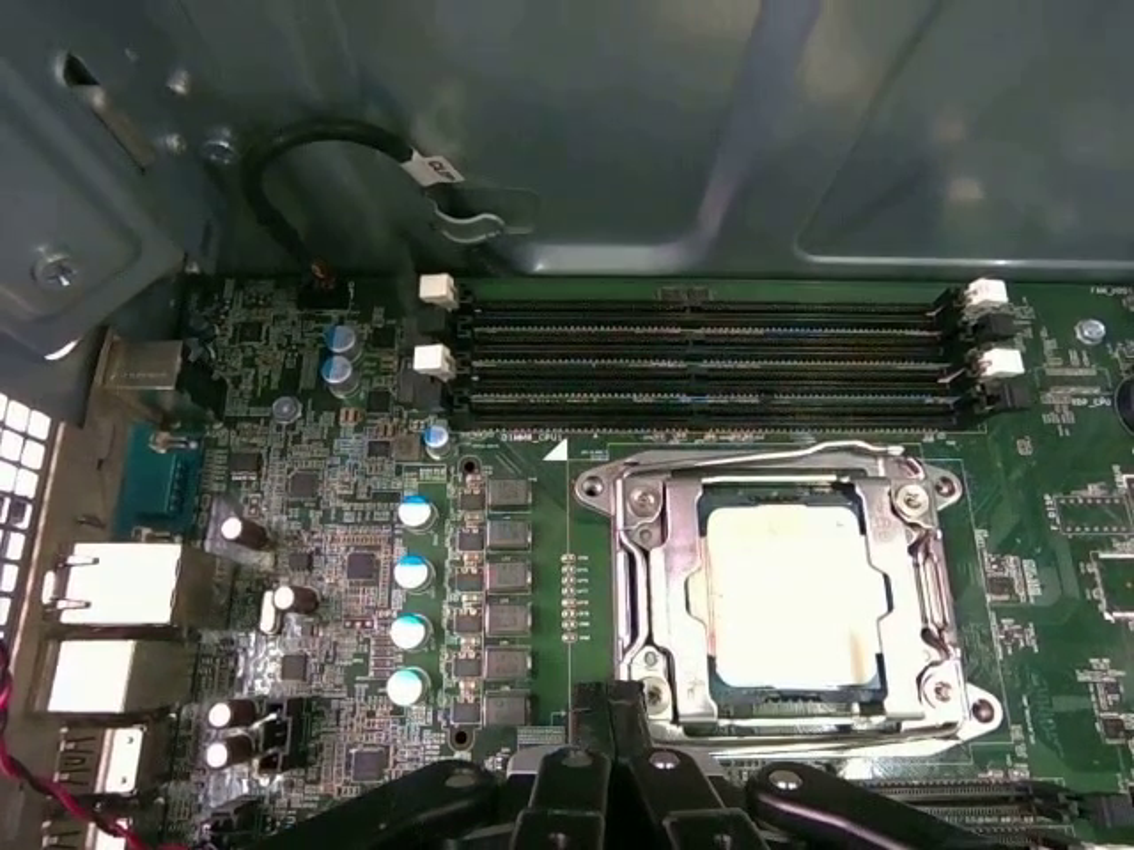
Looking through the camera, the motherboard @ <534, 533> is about 18 cm away.
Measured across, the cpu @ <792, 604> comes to 4 cm.
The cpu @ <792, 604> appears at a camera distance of 17 cm.
